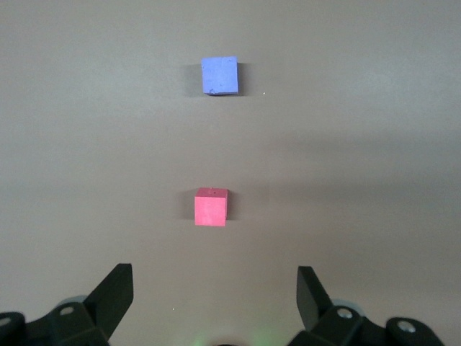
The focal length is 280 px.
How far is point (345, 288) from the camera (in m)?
0.633
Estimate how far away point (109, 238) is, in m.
0.621
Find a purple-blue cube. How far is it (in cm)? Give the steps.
Pixel: (220, 76)
Edges: (219, 57), (221, 95)
Size in pixels = √((221 - 219)² + (95 - 57)²) = 38 px
Actual size ≈ 6.3 cm
Depth = focal length · actual size / size in pixels = 280 · 6.3 / 38 = 46.4 cm
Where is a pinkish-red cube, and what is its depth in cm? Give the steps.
Pixel: (212, 207)
Edges: (209, 225), (211, 188)
Size in pixels = √((211 - 209)² + (225 - 188)²) = 37 px
Actual size ≈ 7.7 cm
Depth = focal length · actual size / size in pixels = 280 · 7.7 / 37 = 58.3 cm
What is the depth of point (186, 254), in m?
0.624
